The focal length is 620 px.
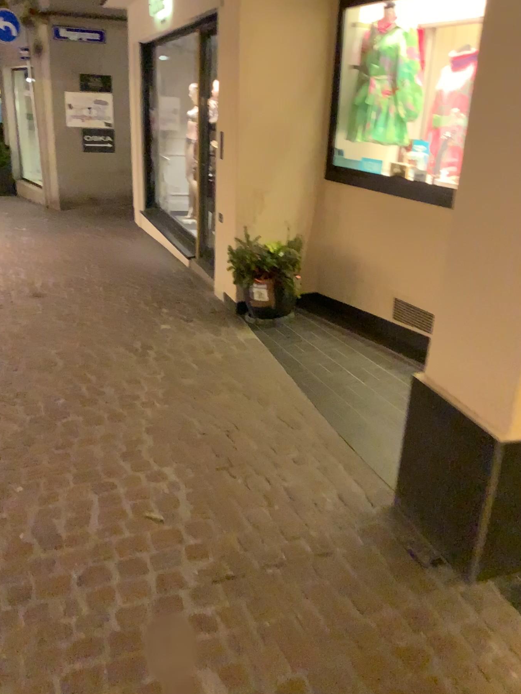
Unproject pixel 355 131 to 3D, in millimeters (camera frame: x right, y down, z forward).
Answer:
(667, -1517, 4330)

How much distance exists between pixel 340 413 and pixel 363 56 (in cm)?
257

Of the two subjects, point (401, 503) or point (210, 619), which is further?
point (401, 503)

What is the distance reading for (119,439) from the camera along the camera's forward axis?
2.86 m

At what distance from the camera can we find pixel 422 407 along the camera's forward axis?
2092mm

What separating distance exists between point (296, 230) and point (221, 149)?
845 millimetres

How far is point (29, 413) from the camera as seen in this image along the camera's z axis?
3135 mm

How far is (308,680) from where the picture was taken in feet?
5.19

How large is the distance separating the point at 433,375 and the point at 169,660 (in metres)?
1.17

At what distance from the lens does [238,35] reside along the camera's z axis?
4218mm

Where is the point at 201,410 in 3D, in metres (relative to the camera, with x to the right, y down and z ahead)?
(-0.30, 0.33, 3.17)

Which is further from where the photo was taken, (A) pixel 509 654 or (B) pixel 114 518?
(B) pixel 114 518

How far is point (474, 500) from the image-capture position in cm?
186

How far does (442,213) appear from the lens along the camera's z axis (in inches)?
145

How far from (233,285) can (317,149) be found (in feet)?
3.95

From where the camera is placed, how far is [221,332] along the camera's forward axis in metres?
4.39

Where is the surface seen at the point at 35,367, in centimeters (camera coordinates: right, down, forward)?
(-137, 12, 375)

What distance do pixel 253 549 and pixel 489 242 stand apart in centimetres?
125

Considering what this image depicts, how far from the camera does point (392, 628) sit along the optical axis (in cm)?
175

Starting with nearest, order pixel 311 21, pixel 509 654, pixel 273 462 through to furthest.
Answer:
pixel 509 654 → pixel 273 462 → pixel 311 21

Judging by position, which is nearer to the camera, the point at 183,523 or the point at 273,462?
the point at 183,523

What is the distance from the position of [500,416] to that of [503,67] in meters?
0.96

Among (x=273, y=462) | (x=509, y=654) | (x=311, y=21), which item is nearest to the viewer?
(x=509, y=654)
